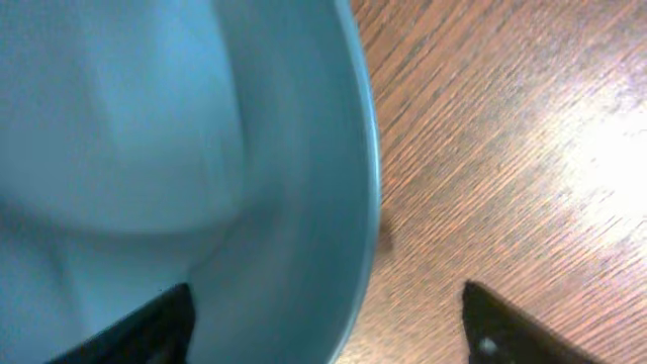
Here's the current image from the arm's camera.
[request] What's the depth of the spot at (100, 312) in this frame?
[reply] Around 0.142 meters.
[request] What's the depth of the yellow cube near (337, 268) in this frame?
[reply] Can't see any yellow cube.
[request] The spot at (534, 76) from the spot at (484, 163), distance?
[reply] Around 0.029 meters.
